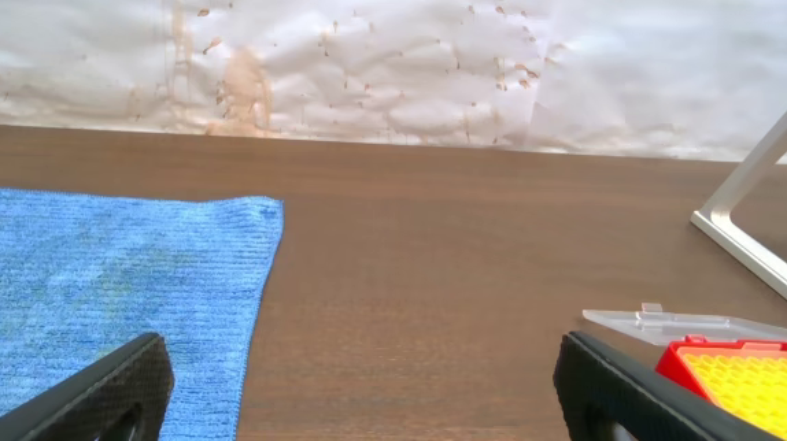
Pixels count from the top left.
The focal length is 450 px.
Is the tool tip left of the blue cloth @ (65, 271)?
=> No.
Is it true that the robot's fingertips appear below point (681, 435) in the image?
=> No.
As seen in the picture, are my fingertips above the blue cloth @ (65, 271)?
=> No.
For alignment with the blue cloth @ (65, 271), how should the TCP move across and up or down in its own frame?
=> 244 mm to the left and 138 mm down.
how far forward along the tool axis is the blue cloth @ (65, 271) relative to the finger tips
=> 203 mm.
